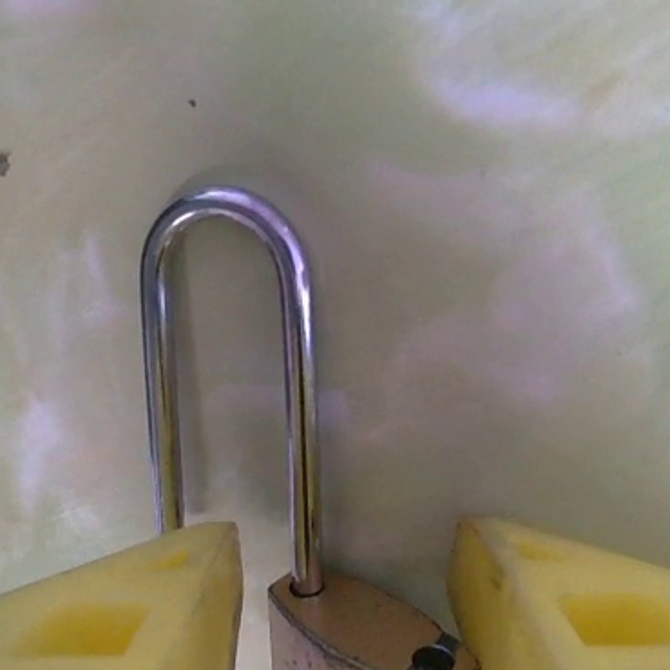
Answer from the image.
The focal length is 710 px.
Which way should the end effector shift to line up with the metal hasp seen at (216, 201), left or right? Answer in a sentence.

Aligning the TCP with the metal hasp seen at (216, 201) requires a shift to the left.

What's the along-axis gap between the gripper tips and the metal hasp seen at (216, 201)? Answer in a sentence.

To be level with the metal hasp seen at (216, 201), the gripper must still advance 14 mm.

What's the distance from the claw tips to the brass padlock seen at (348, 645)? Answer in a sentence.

Right now, the brass padlock seen at (348, 645) is 12 mm from the gripper tips.

